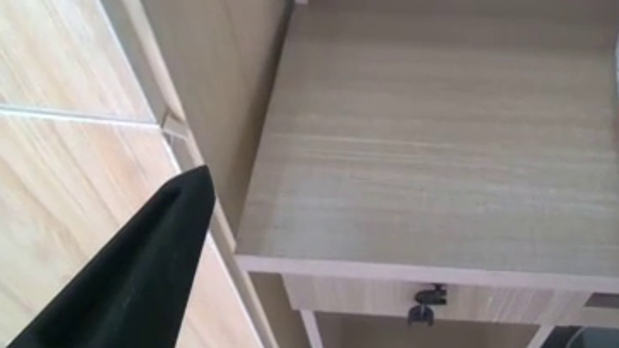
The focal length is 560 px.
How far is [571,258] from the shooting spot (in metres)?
0.447

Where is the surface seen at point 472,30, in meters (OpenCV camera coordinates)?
(0.177, -0.157, 0.622)

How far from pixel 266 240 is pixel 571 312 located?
0.308 m

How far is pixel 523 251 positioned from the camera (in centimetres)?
45.5

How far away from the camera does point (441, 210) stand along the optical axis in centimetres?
48.5

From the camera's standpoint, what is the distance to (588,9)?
0.633 m

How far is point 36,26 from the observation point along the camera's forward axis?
36.3cm

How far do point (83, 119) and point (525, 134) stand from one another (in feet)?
1.237

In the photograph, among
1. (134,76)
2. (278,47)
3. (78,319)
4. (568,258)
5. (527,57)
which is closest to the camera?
(78,319)

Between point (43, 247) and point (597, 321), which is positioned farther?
point (43, 247)

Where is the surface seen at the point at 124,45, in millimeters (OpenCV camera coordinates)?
(-112, -77, 366)

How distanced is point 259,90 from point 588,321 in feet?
1.346

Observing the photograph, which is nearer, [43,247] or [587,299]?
[587,299]

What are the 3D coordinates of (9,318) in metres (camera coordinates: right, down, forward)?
(-0.426, 0.207, 0.854)

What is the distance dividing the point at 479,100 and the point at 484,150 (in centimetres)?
6.3

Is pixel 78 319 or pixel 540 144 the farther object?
pixel 540 144

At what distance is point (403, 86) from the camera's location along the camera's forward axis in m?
0.577

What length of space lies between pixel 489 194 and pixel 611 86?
0.639 feet

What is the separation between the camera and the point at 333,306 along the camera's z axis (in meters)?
0.573

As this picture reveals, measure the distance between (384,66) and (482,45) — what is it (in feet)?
0.365

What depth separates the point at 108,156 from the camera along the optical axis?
46.5 cm

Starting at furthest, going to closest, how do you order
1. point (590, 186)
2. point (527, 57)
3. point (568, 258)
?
point (527, 57)
point (590, 186)
point (568, 258)

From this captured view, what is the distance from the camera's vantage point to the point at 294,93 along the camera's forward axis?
58.1 cm
